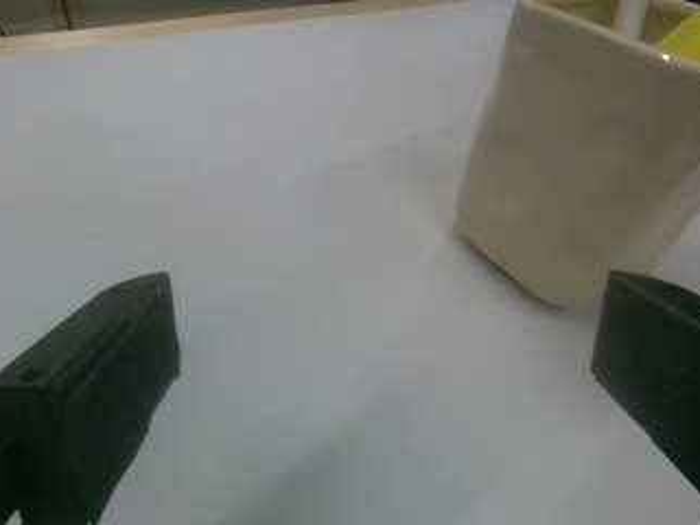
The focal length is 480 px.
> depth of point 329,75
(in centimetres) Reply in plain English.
In this image, the depth of point 329,75 is roughly 37.4 centimetres.
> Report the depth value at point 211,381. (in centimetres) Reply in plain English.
The camera is separated from point 211,381 by 16.7 centimetres.
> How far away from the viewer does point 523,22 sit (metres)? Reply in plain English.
The distance between the lens and point 523,22 is 0.170 metres.
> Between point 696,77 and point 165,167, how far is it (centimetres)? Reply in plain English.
Point 165,167 and point 696,77 are 23.4 centimetres apart.
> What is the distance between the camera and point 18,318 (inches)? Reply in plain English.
Point 18,318 is at a depth of 6.9 inches.
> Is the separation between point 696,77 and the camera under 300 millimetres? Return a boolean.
True
